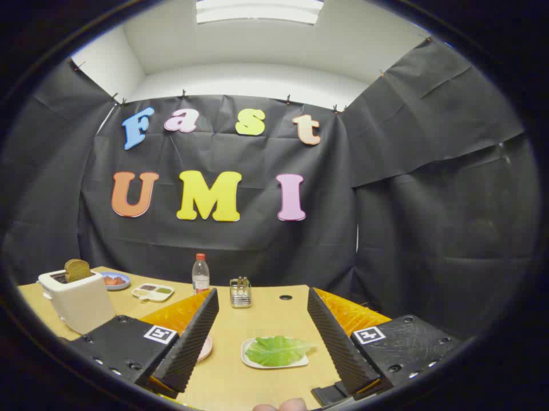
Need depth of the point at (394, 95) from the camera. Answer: It's about 63.4 centimetres away.
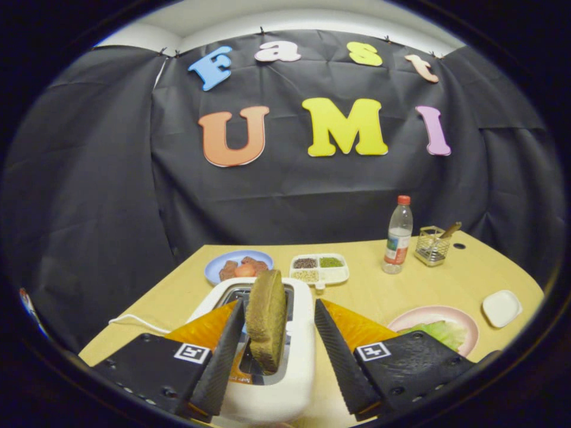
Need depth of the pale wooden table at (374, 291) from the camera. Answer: It's about 38.1 centimetres away.
